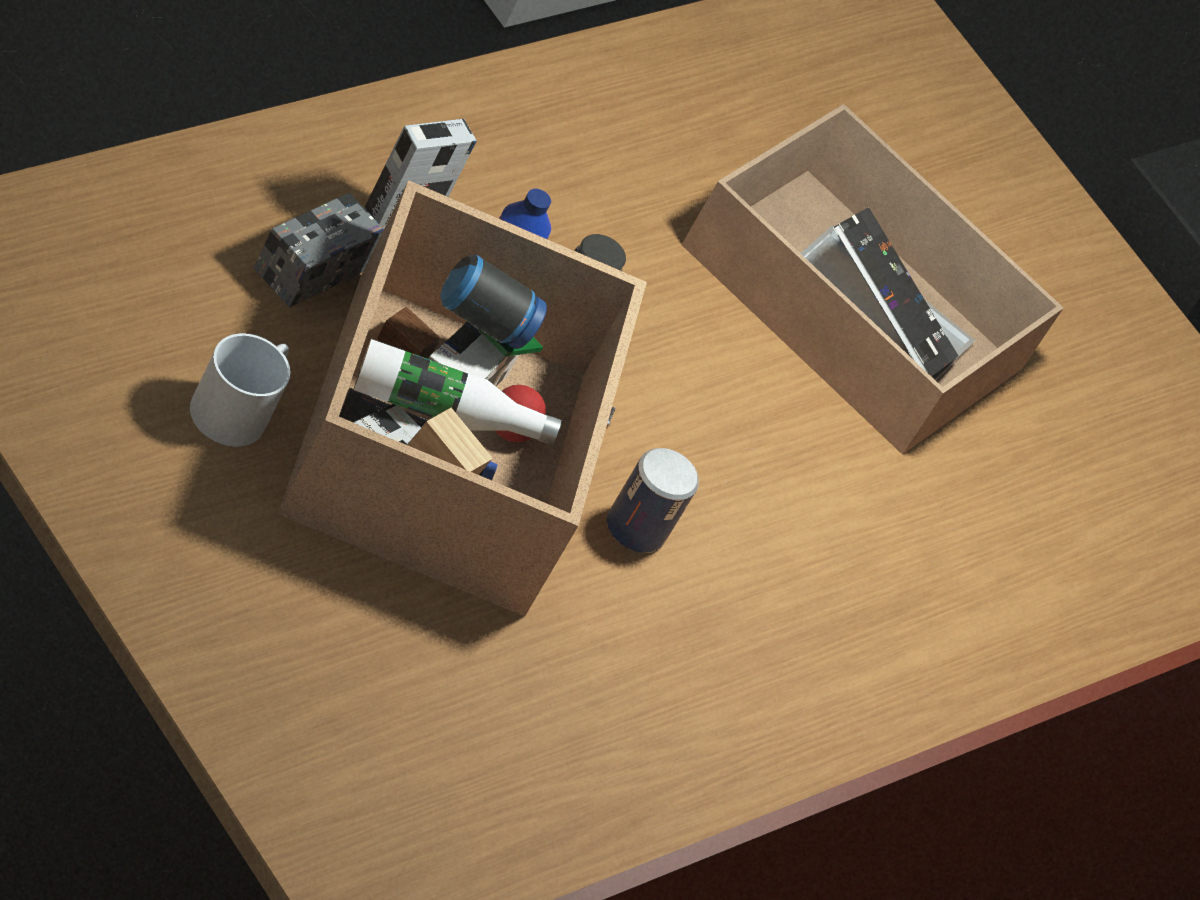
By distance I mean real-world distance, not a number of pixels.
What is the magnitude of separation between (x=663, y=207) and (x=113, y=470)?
35.73 inches

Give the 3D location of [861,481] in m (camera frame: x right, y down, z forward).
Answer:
(0.313, 0.038, 5.237)

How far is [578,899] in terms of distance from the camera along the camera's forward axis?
4.440m

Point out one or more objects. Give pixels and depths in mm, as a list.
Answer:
- bottle (446, 392): 4877 mm
- block (409, 334): 5061 mm

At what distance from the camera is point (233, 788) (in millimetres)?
4612

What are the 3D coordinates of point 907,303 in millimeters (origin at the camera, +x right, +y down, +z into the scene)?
(374, -178, 5332)

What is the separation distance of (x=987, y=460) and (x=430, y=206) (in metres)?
0.790

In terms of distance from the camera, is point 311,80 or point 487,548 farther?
point 311,80

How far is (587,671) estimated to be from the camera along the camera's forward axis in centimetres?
489.3

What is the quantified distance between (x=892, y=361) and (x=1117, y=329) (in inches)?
18.15

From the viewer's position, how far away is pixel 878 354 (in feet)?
17.214

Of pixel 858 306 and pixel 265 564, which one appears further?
pixel 858 306

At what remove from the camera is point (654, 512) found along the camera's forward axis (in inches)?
195.85

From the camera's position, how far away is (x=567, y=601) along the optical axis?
494.7 cm

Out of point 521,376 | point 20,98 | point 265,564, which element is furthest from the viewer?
point 20,98

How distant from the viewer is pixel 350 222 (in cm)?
509.1

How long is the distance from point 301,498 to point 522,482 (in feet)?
1.000

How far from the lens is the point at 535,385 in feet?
16.849
